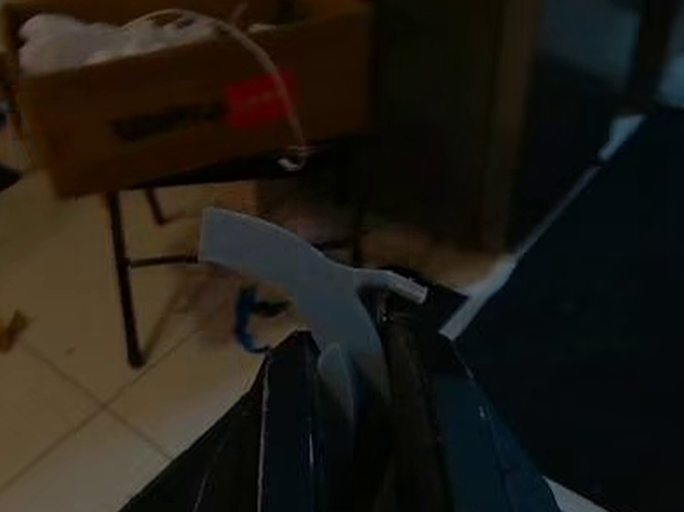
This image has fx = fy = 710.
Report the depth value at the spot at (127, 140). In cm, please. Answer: about 87.2 centimetres
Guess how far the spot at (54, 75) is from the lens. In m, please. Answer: about 0.811 metres
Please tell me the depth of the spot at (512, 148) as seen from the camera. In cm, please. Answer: about 115.4 centimetres
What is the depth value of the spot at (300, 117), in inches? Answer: about 36.7 inches
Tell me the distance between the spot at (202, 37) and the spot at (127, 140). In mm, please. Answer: about 159 millimetres
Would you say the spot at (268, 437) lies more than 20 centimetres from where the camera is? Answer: nope
